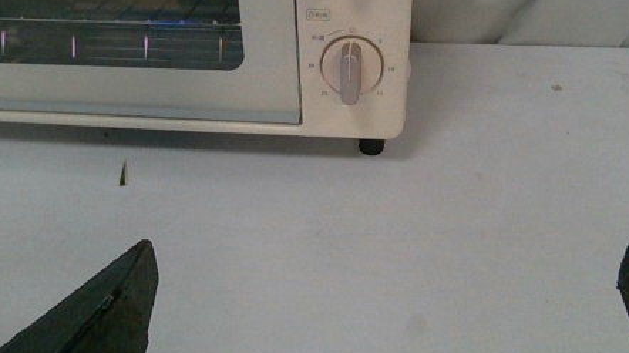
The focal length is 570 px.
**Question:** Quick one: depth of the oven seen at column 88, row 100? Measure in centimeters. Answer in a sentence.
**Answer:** The depth of the oven seen at column 88, row 100 is 37.1 cm.

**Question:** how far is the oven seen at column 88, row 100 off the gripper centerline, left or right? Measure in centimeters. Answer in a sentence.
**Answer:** The left/right gap between the gripper fingers and the oven seen at column 88, row 100 measures 16.8 cm to the left.

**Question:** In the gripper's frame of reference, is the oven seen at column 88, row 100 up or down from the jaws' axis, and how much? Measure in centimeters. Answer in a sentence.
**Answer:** The TCP, moving up or down in the tool frame to center on the oven seen at column 88, row 100, needs to go 10.0 cm down.

